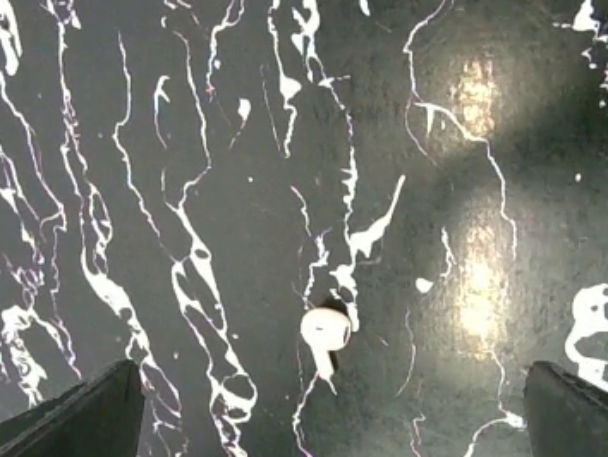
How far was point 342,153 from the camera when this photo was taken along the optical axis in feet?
0.769

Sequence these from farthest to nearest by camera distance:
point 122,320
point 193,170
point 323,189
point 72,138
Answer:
point 122,320, point 72,138, point 193,170, point 323,189

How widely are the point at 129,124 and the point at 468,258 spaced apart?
14.7 centimetres

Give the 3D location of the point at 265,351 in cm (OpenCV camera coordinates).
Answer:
(-1.6, 5.2, 28.0)

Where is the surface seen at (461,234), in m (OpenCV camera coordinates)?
(0.052, 0.002, 0.221)

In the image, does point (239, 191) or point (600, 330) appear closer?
point (600, 330)

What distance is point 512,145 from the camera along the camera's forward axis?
20.4 cm

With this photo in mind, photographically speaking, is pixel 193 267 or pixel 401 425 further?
pixel 193 267

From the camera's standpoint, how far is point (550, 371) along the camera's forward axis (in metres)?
0.129

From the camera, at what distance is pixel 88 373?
0.347 m

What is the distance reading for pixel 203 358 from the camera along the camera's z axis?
30.1cm

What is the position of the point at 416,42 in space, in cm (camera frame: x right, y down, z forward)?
(3.5, -5.7, 21.1)

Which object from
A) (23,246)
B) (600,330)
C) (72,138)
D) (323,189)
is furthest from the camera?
(23,246)

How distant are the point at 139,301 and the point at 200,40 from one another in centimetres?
12.3

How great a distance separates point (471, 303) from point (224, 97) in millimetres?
116

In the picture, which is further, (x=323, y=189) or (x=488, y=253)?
(x=323, y=189)

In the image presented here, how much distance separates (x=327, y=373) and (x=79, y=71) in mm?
159

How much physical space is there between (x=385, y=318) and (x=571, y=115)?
0.315 feet

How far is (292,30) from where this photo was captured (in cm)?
23.1

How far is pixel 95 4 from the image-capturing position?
27.1 centimetres

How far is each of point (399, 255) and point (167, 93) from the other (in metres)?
0.109

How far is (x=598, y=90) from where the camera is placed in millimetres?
188

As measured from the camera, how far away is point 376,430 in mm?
263
